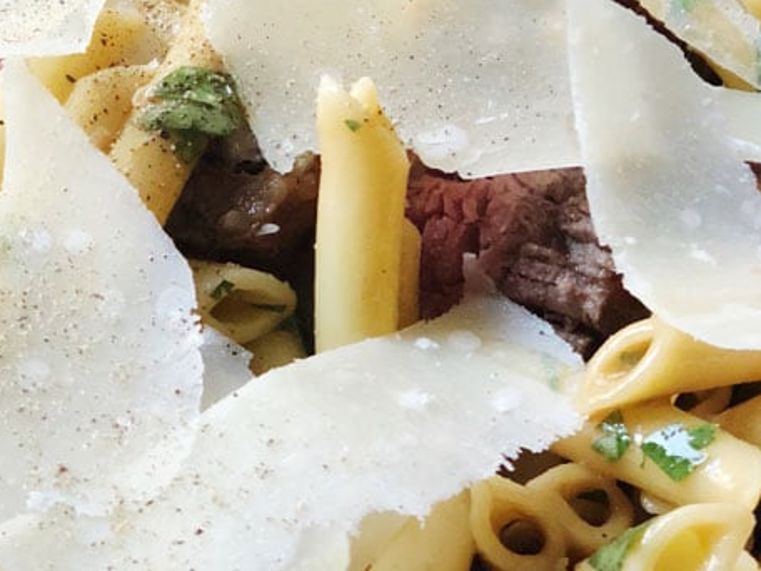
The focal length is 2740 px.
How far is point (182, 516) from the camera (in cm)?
33.6
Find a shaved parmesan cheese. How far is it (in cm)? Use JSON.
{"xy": [296, 490], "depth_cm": 33.7}
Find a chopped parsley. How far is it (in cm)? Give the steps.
Position in the image: (192, 111)
Edge pixels: (142, 127), (237, 92)
Span in pixels = √((237 − 142)² + (127 − 92)²) = 101 px
True span ≈ 1.4 cm
Distance from the camera = focal length × true span / span in pixels = 2740 × 1.4 / 101 = 38.0 cm
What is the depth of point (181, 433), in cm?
34.5
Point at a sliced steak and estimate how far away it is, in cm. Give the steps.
Position in the image: (521, 247)
Edge pixels: (408, 191), (645, 313)
Span in pixels = √((645 − 408)² + (313 − 191)²) = 267 px
True span ≈ 3.8 cm
Distance from the camera = focal length × true span / span in pixels = 2740 × 3.8 / 267 = 39.0 cm
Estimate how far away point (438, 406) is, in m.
0.350
